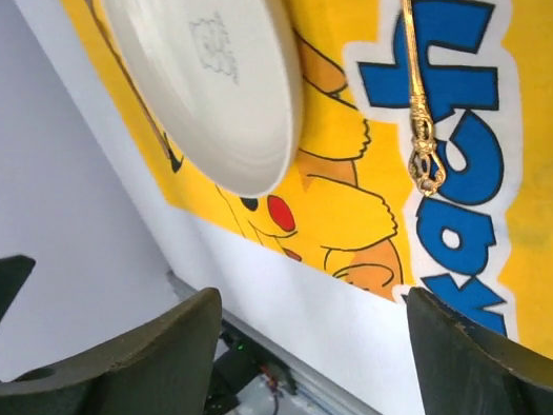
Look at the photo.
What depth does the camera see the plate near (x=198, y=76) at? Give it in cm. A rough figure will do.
Relative to the camera, the plate near (x=198, y=76) sits at a depth of 30cm.
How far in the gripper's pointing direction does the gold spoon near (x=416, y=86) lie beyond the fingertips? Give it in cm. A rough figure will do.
Projected onto the approach axis, the distance from the fingertips to the gold spoon near (x=416, y=86) comes to 8cm.
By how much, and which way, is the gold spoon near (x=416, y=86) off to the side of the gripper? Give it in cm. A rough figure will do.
I need to move sideways to line up with the gold spoon near (x=416, y=86), and the move is 4cm right.
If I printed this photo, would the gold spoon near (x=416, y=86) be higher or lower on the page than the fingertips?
In the photo, the gold spoon near (x=416, y=86) appears higher than the fingertips.
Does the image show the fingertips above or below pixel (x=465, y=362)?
The fingertips appear above pixel (x=465, y=362) in the image.
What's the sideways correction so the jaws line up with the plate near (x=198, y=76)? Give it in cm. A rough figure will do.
The side offset from the fingertips to the plate near (x=198, y=76) works out to 9cm left.
